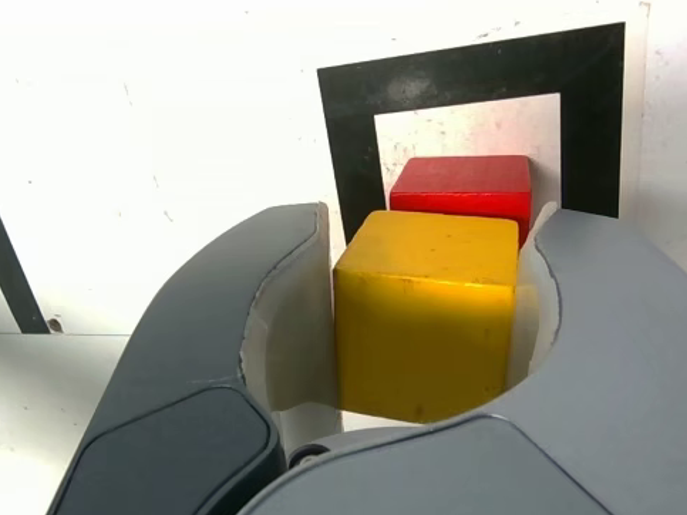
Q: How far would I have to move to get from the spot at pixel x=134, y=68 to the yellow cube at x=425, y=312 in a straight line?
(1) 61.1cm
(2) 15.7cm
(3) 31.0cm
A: (2)
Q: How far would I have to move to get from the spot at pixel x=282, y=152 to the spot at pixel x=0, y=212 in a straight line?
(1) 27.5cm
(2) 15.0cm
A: (2)
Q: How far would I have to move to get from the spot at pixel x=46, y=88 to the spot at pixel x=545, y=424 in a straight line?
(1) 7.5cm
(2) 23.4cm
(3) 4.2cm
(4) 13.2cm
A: (2)
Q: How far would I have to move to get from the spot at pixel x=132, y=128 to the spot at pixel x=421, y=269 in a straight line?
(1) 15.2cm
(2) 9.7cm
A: (1)
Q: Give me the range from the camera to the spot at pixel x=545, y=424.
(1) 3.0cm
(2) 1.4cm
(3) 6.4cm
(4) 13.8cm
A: (3)
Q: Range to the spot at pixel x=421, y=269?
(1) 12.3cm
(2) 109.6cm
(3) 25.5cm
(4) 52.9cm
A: (1)
